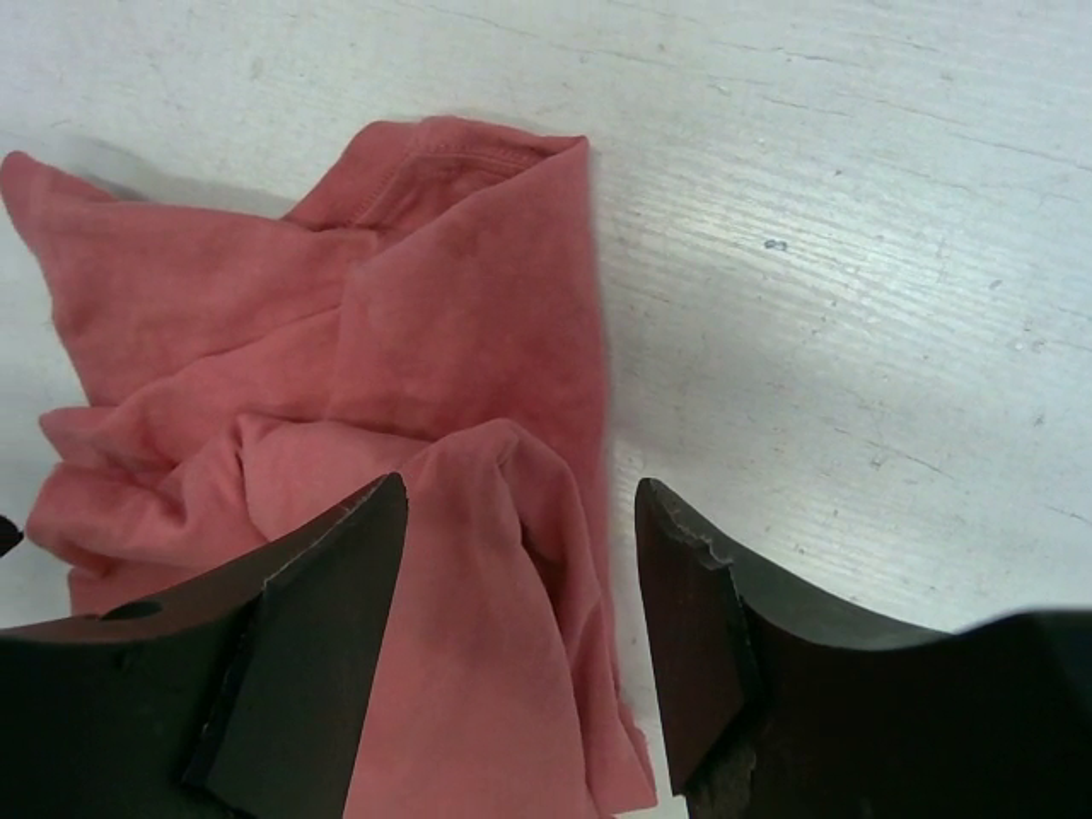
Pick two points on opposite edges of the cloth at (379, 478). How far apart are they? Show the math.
Actual size ≈ 20.3 cm
Edges: (34, 508), (602, 460)
Size in pixels = √((602 − 34)² + (508 − 460)²) = 570 px
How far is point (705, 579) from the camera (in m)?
0.09
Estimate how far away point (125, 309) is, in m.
0.25
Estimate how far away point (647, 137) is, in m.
0.21
